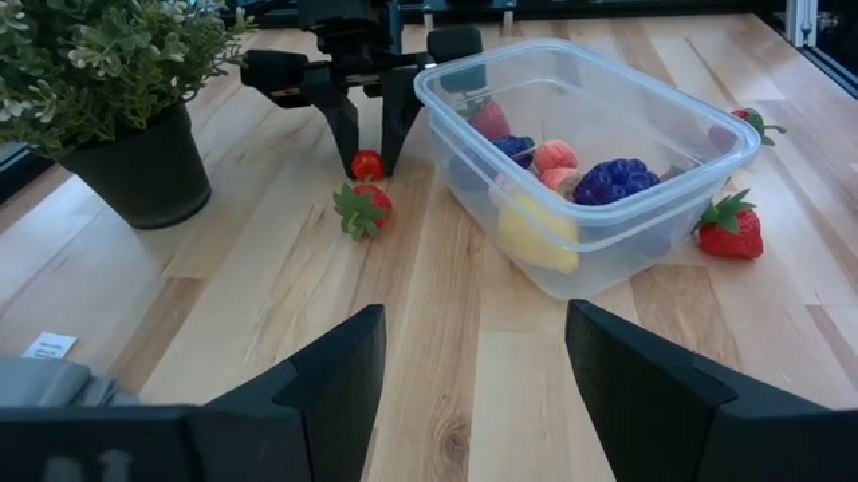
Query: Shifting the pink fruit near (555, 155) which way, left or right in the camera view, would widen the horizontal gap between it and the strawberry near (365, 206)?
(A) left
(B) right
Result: (B) right
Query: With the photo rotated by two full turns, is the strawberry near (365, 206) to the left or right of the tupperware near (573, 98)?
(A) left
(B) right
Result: (A) left
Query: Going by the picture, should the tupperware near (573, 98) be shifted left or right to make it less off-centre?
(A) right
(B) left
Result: (B) left
